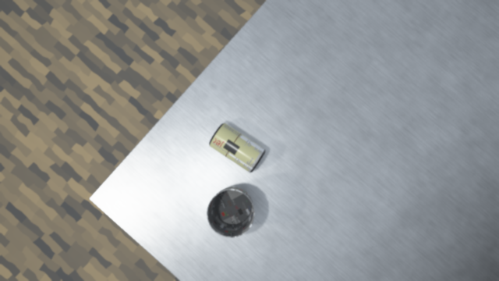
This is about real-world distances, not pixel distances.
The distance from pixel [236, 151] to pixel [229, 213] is 6 inches.
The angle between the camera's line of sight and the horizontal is 86°.
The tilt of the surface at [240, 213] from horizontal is 0°.
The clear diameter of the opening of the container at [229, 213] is 4 inches.
